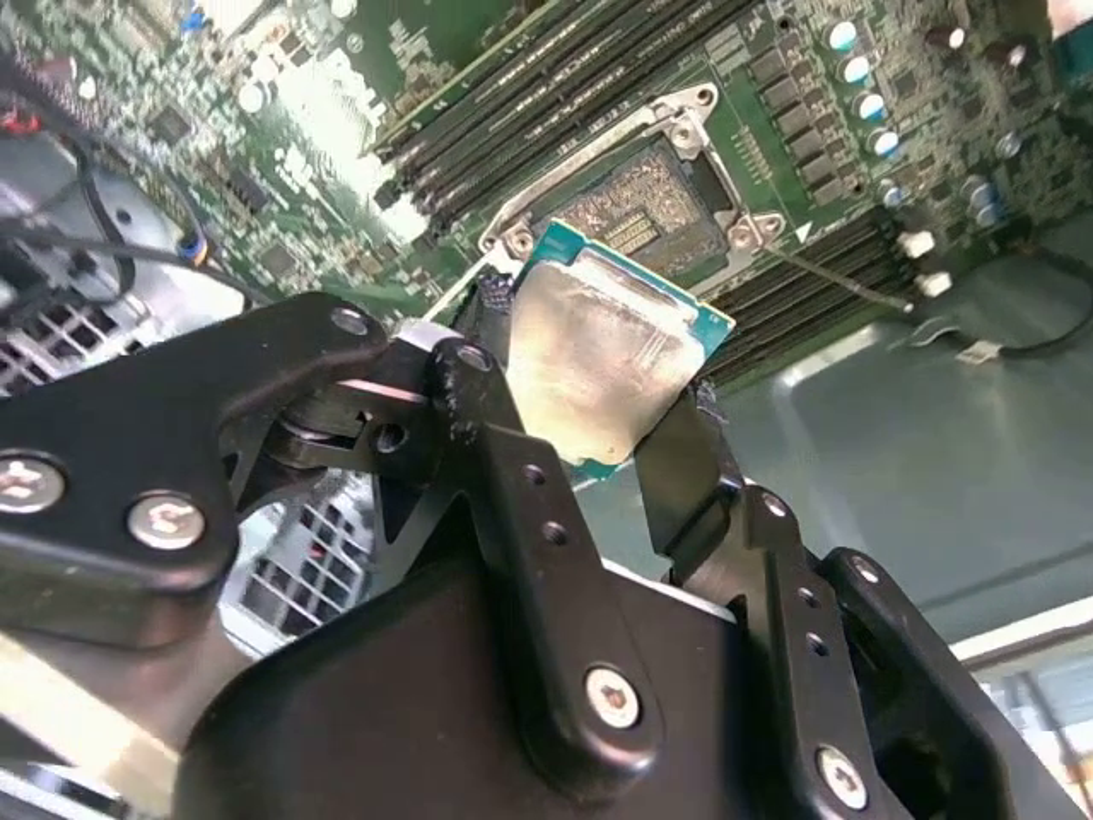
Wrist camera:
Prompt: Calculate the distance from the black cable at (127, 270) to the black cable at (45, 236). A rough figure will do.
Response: 3cm

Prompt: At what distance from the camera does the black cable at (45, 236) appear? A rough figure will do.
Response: 25cm

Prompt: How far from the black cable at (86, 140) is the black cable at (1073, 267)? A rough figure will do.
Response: 35cm

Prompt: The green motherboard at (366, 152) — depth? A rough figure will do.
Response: 25cm

